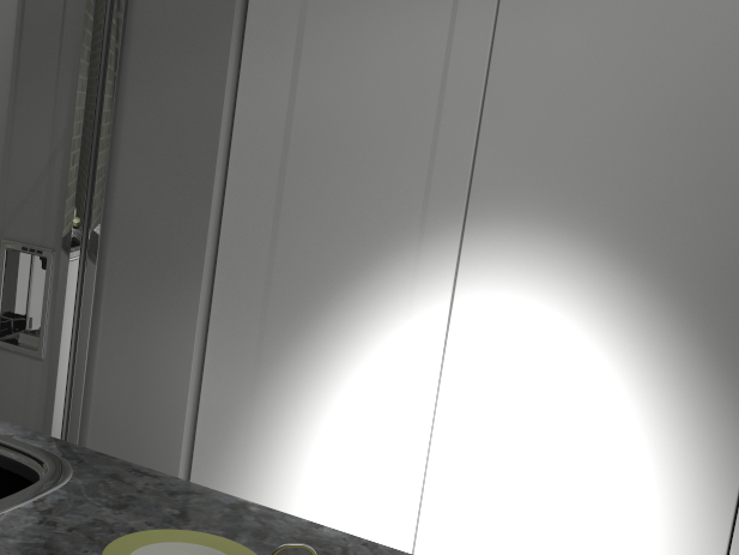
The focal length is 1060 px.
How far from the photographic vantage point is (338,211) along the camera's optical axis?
269cm

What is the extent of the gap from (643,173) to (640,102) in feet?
0.51

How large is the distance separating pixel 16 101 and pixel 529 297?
1.61 metres

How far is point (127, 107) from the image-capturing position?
114 inches

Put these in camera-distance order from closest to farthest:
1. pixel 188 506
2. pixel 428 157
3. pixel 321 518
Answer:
pixel 188 506 → pixel 428 157 → pixel 321 518

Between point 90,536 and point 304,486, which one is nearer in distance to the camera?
point 90,536

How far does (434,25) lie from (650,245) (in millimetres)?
721

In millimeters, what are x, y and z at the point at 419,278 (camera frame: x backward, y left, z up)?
(-2612, -121, -3)

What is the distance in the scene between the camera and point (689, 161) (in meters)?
2.35

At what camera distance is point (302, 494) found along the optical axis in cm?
278

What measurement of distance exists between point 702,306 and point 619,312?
17 cm

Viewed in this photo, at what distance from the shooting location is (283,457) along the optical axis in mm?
2803

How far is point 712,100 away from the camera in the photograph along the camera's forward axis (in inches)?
91.3

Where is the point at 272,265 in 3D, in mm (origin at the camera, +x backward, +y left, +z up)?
(-2777, 255, 31)

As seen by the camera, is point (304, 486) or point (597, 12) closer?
point (597, 12)

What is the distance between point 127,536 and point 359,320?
1.32 metres

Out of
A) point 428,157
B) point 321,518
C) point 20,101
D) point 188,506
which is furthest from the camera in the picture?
point 20,101

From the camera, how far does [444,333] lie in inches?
102

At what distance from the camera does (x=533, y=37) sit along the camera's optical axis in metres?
2.46

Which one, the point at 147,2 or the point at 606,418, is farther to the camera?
the point at 147,2

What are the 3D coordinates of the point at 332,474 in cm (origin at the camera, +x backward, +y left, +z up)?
(-274, 10, -51)

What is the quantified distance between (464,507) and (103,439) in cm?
106

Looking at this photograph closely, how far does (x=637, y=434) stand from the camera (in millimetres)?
2429
